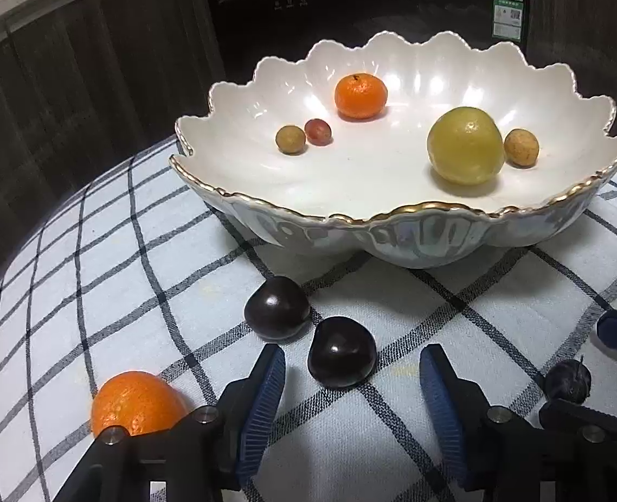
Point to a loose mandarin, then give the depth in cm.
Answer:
[136, 408], 10.2 cm

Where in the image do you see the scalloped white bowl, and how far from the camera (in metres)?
(410, 239), 0.104 metres

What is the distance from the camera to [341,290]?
6.41 inches

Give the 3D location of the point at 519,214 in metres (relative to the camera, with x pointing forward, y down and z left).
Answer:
(0.095, -0.013, -0.070)

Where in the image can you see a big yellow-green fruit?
(466, 146)

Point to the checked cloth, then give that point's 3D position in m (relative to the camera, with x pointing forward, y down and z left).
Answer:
(84, 277), at (0.210, 0.017, 0.171)

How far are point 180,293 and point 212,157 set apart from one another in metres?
0.084

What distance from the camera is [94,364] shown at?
0.155 meters

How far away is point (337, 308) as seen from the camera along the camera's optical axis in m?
0.156

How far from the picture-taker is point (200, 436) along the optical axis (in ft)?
0.226

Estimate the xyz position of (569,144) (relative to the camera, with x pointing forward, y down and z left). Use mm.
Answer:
(164, -75, -171)

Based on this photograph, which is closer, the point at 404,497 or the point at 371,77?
the point at 404,497

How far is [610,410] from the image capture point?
0.083 metres

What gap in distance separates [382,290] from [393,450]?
7.7 centimetres

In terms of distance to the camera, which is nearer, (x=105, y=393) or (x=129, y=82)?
(x=105, y=393)

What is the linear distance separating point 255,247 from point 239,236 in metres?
0.016

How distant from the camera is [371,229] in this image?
10.4 cm

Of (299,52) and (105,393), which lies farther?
(299,52)

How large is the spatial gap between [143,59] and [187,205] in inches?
19.31

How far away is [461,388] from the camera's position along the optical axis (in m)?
0.082

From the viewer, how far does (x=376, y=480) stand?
0.321 ft
